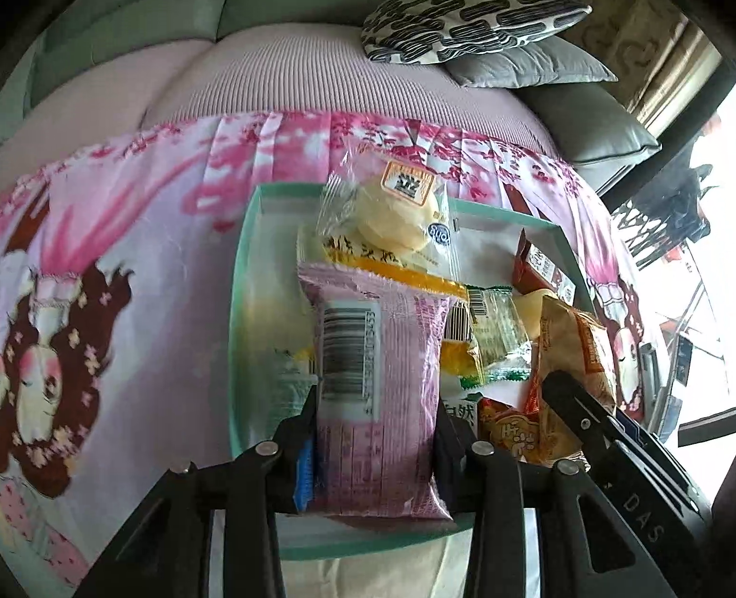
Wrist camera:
**Question:** What's the range from the camera to point (136,435)? Tell me briefly.
**Answer:** Estimated at 13cm.

**Question:** What's the range from the camera to point (448,428)? Tell me briefly.
**Answer:** Estimated at 8cm.

**Question:** What's the range from the camera to point (616,315)? Tell me briefly.
**Answer:** Estimated at 26cm.

